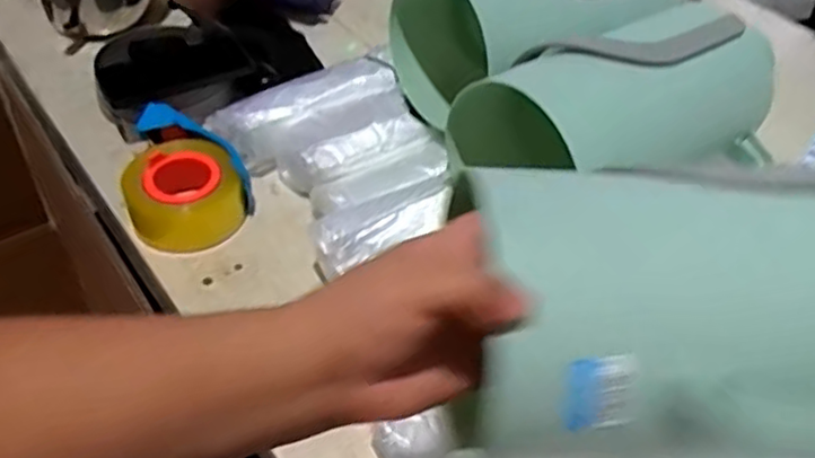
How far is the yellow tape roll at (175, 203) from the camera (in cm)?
72.6
